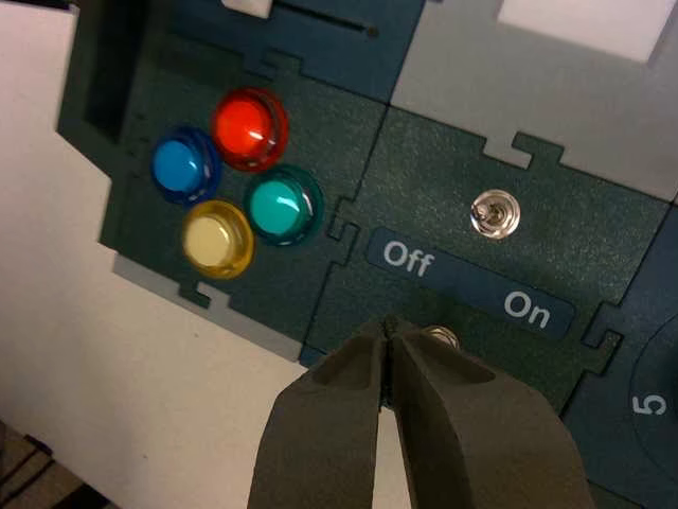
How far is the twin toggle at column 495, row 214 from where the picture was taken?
6.2 inches

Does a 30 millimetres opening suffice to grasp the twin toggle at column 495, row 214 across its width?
yep

